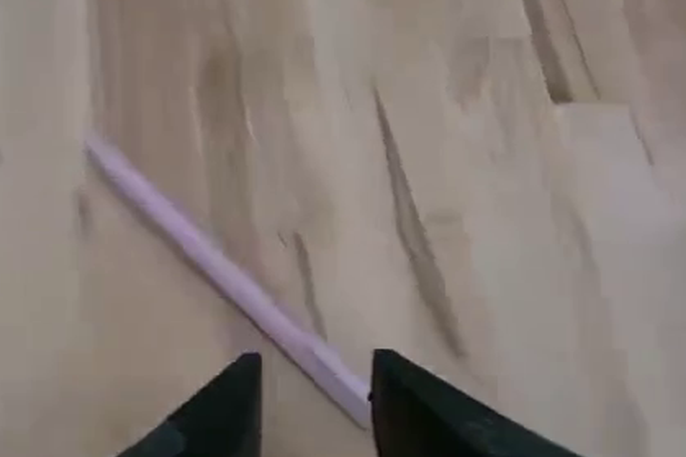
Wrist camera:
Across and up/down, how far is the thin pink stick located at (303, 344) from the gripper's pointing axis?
2 mm right / 21 mm down

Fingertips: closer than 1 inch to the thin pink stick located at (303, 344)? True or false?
false

